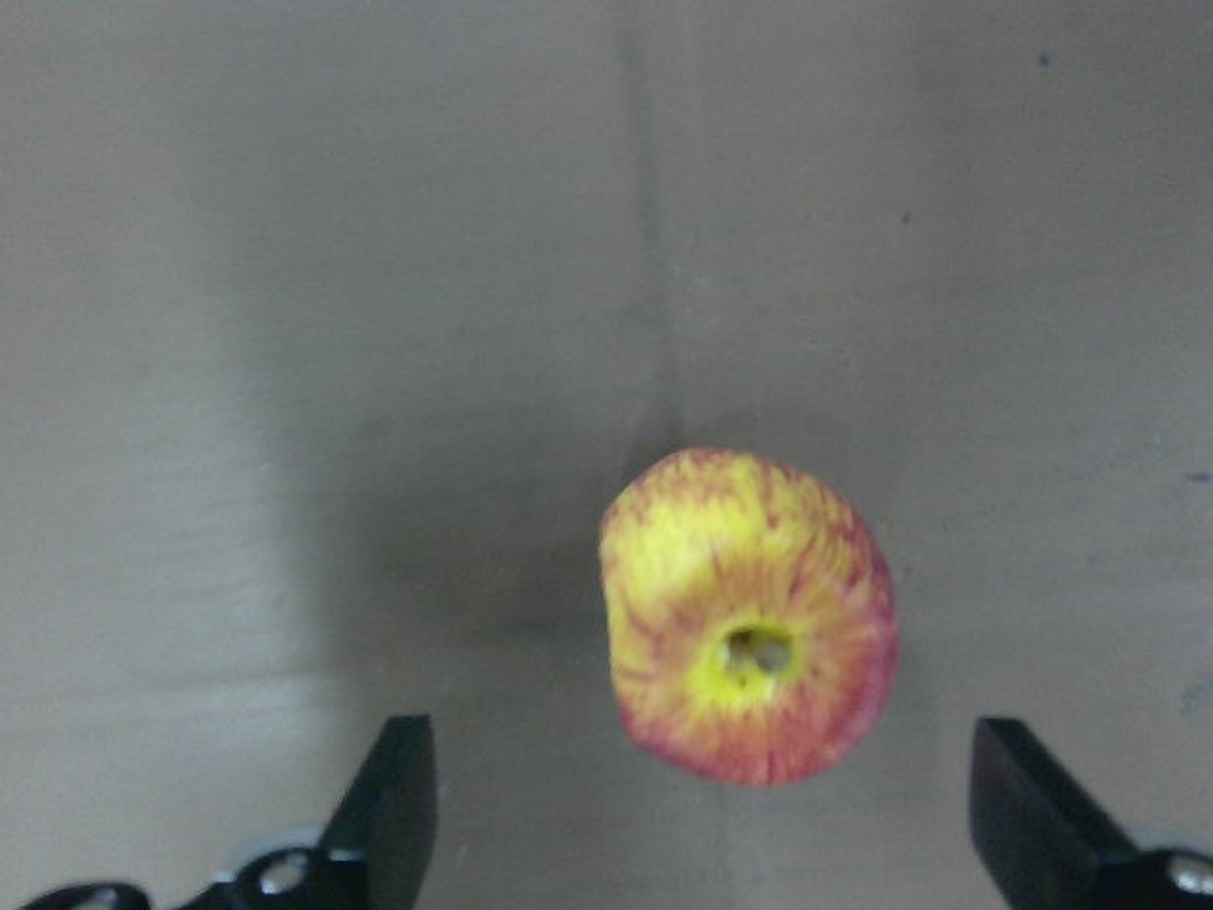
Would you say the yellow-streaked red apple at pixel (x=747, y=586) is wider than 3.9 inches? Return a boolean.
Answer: False
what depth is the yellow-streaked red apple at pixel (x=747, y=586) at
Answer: 16.3 centimetres.
